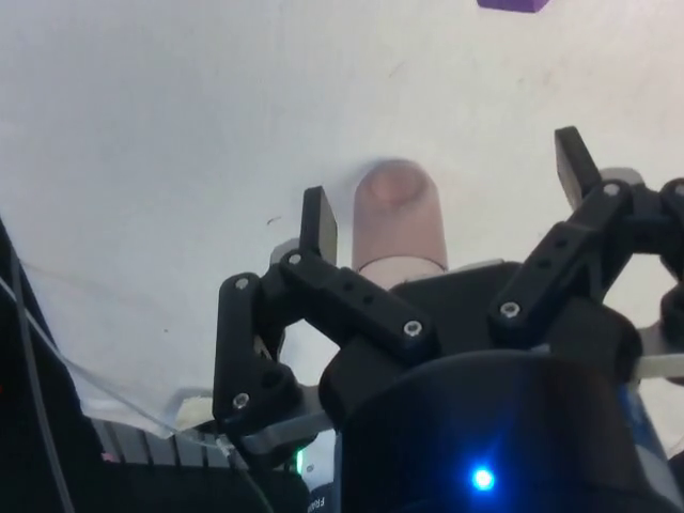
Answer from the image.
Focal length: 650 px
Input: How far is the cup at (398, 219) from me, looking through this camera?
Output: 17 in
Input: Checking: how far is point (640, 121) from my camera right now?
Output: 18 in
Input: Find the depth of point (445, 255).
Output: 17 in
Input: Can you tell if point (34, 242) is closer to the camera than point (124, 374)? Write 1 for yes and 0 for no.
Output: 1
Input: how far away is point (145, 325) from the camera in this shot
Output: 26 in
